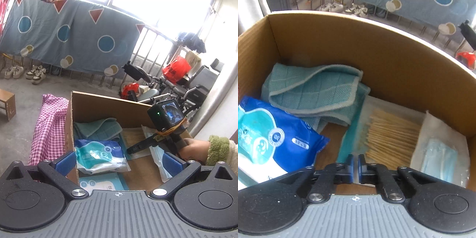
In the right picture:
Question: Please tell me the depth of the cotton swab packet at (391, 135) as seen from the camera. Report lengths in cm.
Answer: Its depth is about 16.5 cm.

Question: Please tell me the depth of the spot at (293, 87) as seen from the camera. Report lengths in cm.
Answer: Its depth is about 15.2 cm.

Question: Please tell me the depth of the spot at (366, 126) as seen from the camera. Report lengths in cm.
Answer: Its depth is about 16.6 cm.

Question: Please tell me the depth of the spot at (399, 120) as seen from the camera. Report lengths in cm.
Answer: Its depth is about 17.0 cm.

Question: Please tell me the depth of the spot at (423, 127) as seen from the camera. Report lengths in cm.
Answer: Its depth is about 14.6 cm.

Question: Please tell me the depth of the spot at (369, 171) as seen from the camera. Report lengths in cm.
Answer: Its depth is about 10.3 cm.

